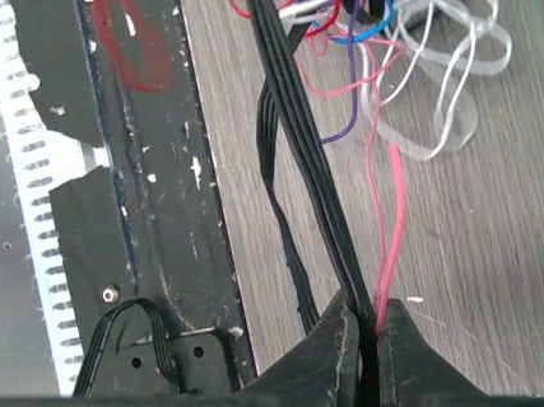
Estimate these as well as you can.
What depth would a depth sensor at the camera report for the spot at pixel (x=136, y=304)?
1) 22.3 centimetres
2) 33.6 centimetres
2) 33.6 centimetres
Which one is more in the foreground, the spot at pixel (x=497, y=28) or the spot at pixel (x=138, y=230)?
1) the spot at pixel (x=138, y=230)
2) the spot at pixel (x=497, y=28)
2) the spot at pixel (x=497, y=28)
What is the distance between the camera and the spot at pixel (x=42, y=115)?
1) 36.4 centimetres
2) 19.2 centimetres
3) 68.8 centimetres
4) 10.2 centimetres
1) 36.4 centimetres
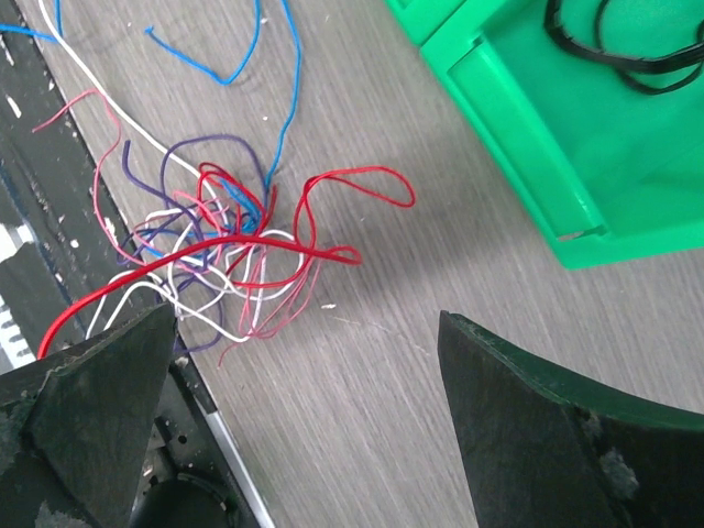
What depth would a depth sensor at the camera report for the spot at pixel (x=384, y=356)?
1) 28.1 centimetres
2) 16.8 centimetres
1) 28.1 centimetres
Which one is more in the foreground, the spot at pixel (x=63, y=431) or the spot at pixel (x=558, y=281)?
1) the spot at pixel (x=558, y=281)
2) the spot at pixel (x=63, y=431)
2) the spot at pixel (x=63, y=431)
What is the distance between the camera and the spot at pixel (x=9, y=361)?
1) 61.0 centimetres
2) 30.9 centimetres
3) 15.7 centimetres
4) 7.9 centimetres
2) 30.9 centimetres
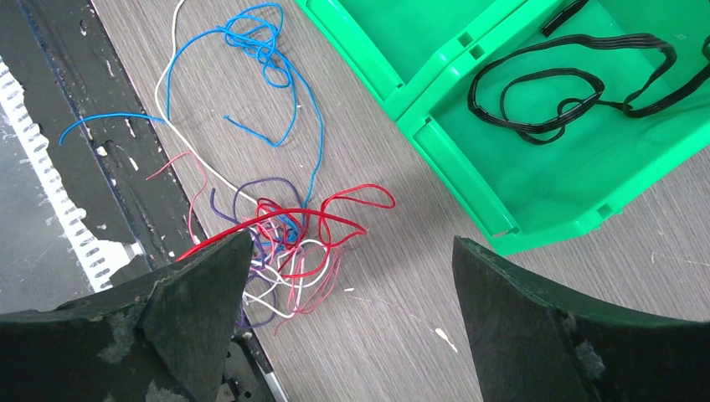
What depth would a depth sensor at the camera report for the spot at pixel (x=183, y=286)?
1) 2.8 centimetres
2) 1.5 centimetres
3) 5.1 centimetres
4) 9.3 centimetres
4) 9.3 centimetres
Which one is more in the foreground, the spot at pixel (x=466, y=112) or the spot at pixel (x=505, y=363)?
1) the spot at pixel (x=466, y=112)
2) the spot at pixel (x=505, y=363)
2) the spot at pixel (x=505, y=363)
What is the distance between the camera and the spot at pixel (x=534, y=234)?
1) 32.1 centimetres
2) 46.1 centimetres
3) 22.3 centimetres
3) 22.3 centimetres
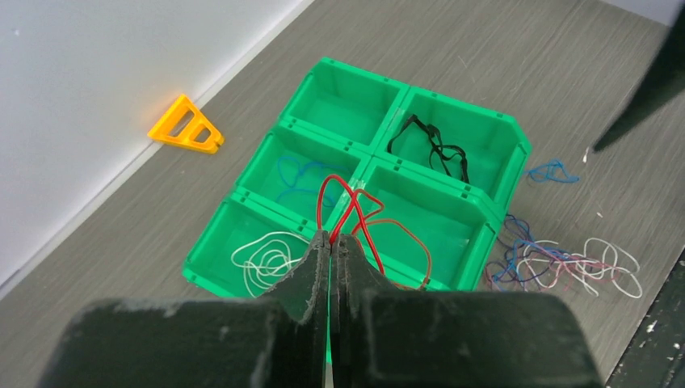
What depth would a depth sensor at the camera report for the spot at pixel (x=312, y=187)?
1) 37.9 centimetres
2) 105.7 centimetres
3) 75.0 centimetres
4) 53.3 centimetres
4) 53.3 centimetres
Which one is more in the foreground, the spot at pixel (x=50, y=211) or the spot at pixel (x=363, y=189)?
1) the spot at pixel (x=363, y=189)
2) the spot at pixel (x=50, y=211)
1) the spot at pixel (x=363, y=189)
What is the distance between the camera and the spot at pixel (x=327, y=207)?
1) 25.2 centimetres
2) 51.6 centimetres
2) 51.6 centimetres
